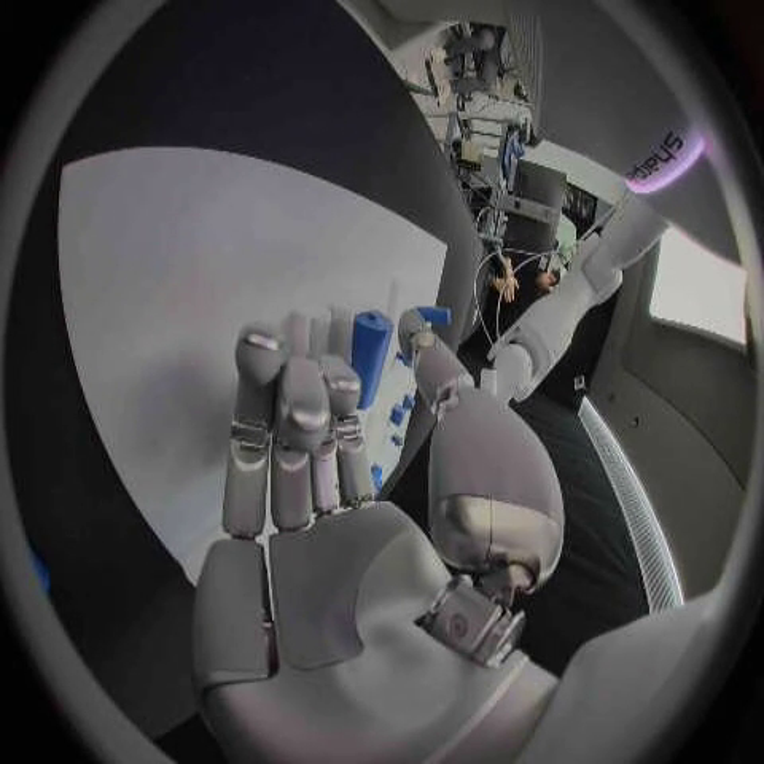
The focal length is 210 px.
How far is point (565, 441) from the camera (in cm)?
157.1
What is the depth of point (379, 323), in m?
0.158
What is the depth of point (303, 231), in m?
0.111
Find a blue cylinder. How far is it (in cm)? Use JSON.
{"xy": [373, 330], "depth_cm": 15.2}
